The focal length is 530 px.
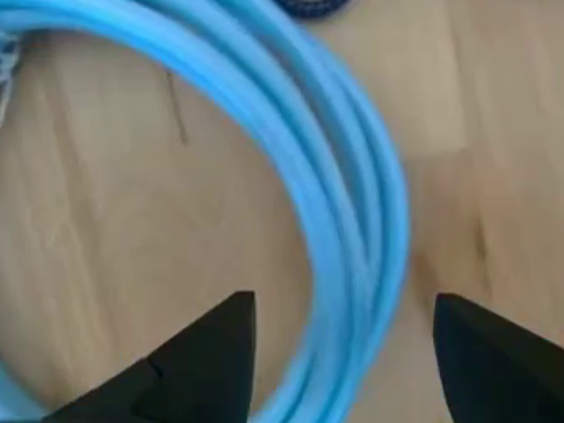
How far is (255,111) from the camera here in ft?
0.36

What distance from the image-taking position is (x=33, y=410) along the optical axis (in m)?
0.14

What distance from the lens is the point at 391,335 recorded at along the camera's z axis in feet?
0.44

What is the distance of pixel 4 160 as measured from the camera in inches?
5.31

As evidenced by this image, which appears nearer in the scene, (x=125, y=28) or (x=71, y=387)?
(x=125, y=28)

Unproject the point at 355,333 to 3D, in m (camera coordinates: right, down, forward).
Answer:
(0.016, 0.027, 0.117)

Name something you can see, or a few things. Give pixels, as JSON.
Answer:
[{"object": "light blue coiled cable", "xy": [92, 147]}]

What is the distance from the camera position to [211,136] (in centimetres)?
13.0

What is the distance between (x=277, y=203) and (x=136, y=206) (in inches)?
1.38

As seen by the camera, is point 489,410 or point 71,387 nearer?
point 489,410

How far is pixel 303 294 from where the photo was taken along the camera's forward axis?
134 mm

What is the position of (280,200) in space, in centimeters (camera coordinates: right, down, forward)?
(0.0, -0.3, 13.1)

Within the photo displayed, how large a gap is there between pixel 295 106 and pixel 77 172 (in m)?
0.06

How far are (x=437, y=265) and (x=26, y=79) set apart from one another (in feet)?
0.36

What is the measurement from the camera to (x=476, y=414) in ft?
0.28

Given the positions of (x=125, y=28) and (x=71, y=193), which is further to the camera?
(x=71, y=193)

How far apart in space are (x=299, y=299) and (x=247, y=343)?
4.4 cm

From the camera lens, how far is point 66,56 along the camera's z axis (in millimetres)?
130
